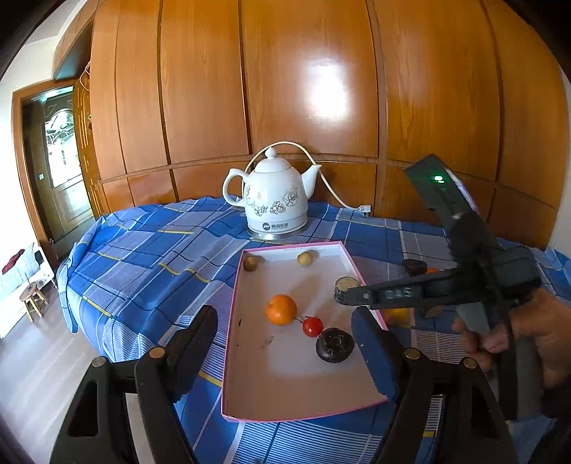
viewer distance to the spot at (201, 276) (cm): 39
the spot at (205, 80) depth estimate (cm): 54
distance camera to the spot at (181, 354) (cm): 7
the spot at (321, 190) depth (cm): 63
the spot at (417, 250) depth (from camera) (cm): 43
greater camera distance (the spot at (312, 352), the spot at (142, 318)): spot at (142, 318)
